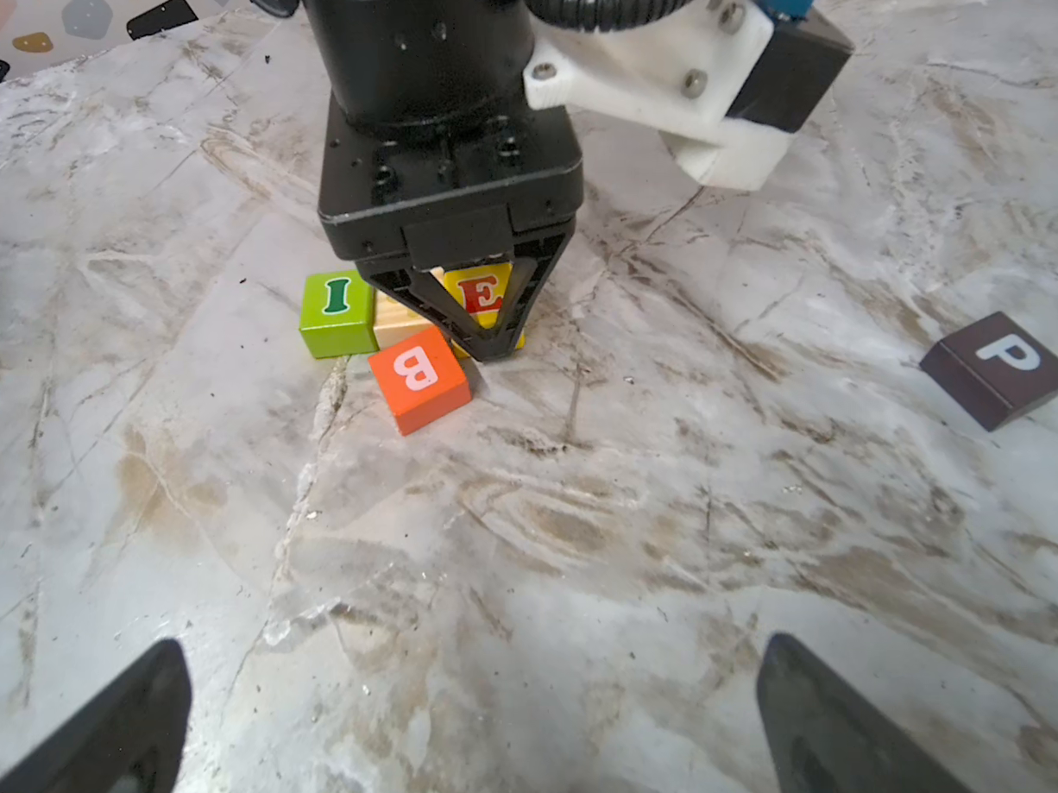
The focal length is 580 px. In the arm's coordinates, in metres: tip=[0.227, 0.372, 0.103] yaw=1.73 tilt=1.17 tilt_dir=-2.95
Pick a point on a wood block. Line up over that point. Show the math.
Wood block: pixel (997, 370)
Where the gripper would land: (504, 747)
Error right in the picture ≈ 0.169 m
Error up in the picture ≈ 0.096 m
Picture right, in the arm's axes = (cos(yaw), sin(yaw)) = (cos(1.73), sin(1.73)) = (-0.159, 0.987)
Picture up, in the arm's axes = (-sin(yaw), cos(yaw)) = (-0.987, -0.159)
Move = error right × picture right + error up × picture up = 0.169 × (-0.159, 0.987) + 0.096 × (-0.987, -0.159) = (-0.122, 0.152) m
Target = tip + move = (0.227, 0.372) + (-0.122, 0.152) = (0.105, 0.524) m
Length of the move = √((-0.122)² + 0.152²) = 0.195 m
Lined up already (within 0.02 m)? 0.195 ≥ 0.02, so no
